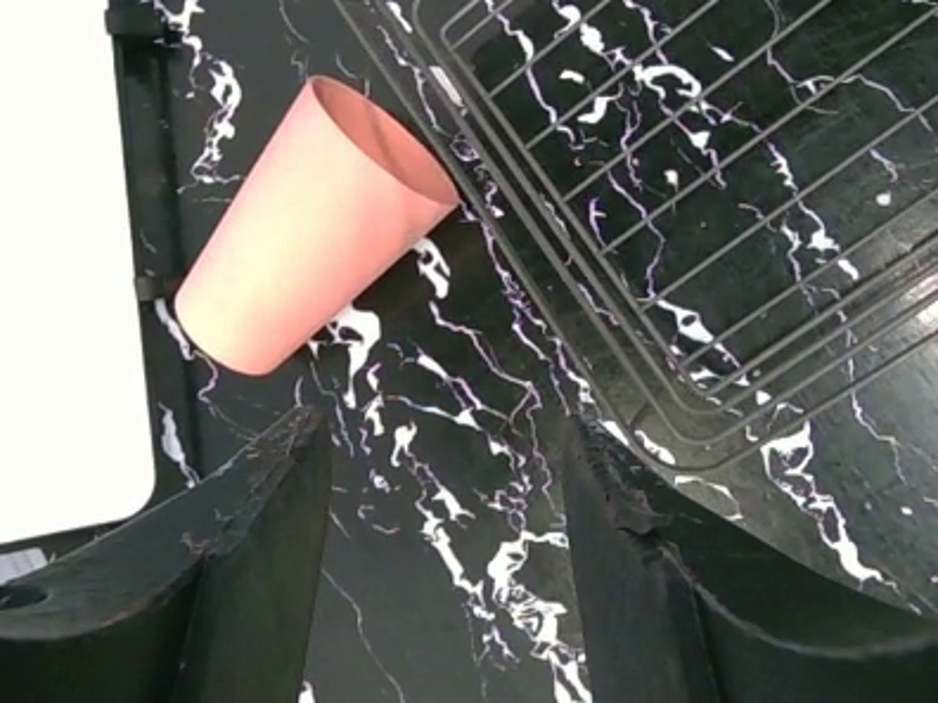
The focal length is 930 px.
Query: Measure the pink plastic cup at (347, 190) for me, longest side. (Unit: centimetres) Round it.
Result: 14
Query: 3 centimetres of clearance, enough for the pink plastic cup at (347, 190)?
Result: No.
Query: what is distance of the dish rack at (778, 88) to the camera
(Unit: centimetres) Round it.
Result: 41
